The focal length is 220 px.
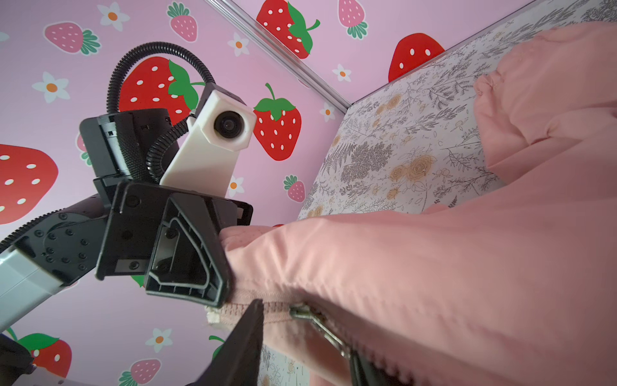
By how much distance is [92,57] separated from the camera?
1.768ft

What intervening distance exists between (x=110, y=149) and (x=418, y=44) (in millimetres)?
587

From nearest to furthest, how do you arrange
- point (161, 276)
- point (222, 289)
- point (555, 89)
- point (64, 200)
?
1. point (222, 289)
2. point (161, 276)
3. point (555, 89)
4. point (64, 200)

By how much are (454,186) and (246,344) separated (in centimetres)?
31.0

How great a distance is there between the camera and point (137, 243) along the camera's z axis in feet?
0.48

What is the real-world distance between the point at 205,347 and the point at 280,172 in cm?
55.3

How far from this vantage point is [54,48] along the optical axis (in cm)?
51.2

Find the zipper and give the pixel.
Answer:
[400, 366]

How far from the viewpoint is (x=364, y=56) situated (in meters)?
0.58

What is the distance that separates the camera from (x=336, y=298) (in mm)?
80

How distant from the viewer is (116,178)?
202 mm

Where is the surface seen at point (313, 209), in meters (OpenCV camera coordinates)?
(0.026, 0.055, 0.613)

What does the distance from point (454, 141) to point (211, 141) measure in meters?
0.33

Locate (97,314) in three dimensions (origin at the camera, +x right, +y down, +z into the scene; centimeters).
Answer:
(-53.2, 30.3, 55.6)

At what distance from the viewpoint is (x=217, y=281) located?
108mm

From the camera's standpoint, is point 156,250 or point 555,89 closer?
point 156,250

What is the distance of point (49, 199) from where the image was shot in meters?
0.52

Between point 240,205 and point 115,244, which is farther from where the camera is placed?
point 240,205
